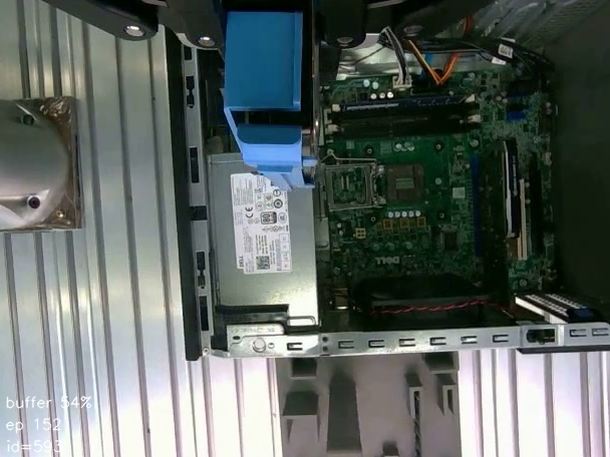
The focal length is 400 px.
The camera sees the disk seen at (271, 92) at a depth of 0.107 m.
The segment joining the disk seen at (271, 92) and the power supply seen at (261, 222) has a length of 0.203 m.
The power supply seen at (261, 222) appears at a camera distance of 0.305 m.
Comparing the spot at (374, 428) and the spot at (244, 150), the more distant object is the spot at (374, 428).
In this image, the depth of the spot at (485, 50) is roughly 0.356 m.
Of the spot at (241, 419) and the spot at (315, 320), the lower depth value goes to the spot at (315, 320).
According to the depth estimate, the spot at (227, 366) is 0.482 m from the camera.
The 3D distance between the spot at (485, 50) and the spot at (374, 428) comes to 0.419 m.
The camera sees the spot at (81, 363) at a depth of 0.495 m.
